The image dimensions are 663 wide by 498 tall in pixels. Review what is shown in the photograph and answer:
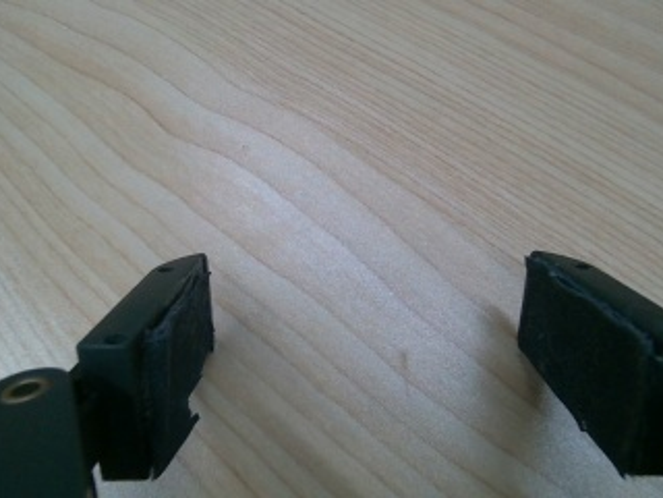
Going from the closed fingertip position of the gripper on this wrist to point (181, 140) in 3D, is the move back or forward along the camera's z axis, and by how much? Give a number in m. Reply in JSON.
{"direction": "forward", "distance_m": 0.022}

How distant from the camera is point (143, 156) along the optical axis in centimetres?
13.1

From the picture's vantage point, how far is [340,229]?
12.0cm

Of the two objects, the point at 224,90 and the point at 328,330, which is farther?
the point at 224,90

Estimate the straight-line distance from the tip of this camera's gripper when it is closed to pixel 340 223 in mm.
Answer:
16

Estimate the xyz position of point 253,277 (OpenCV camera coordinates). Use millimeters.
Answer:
(-19, 7, 112)

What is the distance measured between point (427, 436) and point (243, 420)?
0.128ft

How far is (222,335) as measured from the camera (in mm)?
105

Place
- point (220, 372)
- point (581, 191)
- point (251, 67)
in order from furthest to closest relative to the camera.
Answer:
point (251, 67), point (581, 191), point (220, 372)

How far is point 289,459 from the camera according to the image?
0.301 feet

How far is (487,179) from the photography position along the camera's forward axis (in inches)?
5.05

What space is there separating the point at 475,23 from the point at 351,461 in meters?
0.153

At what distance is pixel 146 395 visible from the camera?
58 mm

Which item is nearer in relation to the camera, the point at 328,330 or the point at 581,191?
the point at 328,330

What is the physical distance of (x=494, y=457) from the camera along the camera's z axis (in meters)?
0.092

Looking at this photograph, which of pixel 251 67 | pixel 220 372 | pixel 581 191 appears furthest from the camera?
pixel 251 67

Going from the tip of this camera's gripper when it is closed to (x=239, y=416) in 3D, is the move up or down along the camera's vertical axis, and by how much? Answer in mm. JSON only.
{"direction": "down", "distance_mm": 29}

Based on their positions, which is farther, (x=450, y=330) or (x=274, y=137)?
(x=274, y=137)

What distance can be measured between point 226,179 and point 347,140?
0.123 feet

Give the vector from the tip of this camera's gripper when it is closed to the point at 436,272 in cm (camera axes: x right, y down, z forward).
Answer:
(1.9, 0.0, 0.1)

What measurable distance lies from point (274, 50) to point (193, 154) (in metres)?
0.052

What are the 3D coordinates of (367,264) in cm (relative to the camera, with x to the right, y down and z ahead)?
(0.9, 0.4, 11.4)

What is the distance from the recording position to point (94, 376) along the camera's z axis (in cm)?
5.5

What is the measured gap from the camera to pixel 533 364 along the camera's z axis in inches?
3.91

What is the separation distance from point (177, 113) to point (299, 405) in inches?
3.82

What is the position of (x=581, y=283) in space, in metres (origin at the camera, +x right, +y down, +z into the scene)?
(0.042, 0.006, 0.076)

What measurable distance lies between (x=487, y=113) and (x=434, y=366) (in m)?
0.084
